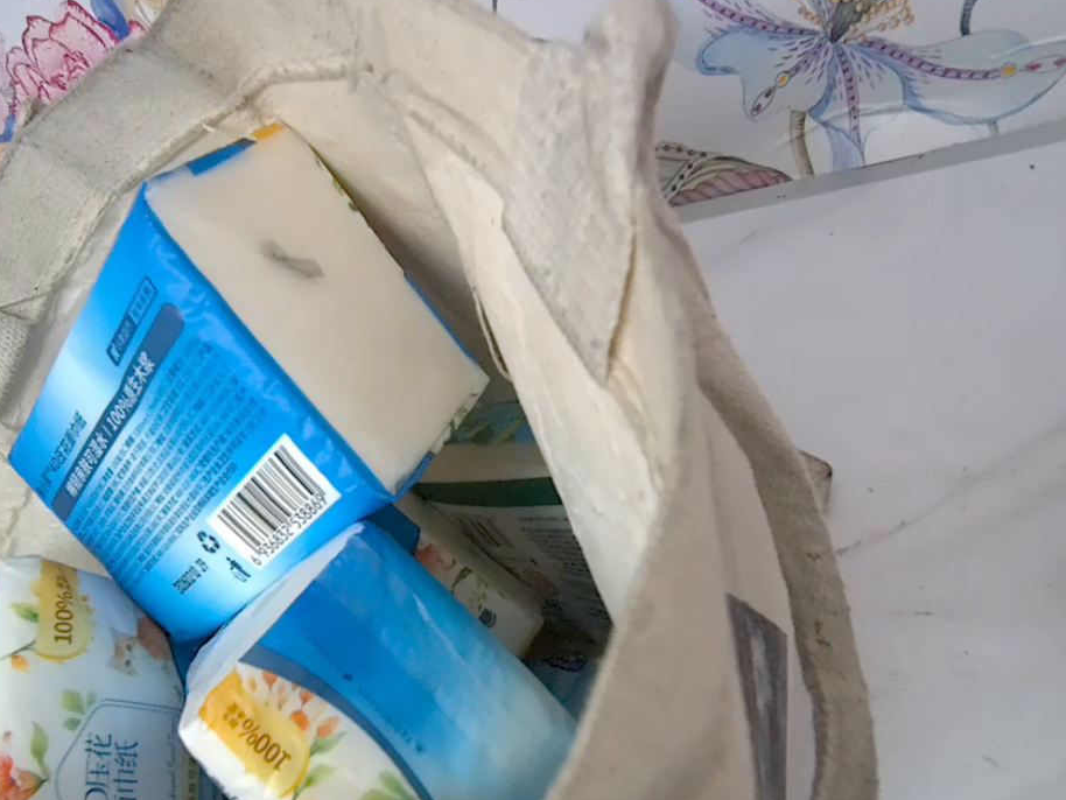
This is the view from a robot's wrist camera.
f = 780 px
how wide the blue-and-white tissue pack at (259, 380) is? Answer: About 3.3 in.
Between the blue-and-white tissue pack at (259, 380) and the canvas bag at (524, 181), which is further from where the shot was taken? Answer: The blue-and-white tissue pack.
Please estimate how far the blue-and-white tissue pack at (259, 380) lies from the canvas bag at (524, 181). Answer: About 3.1 in.
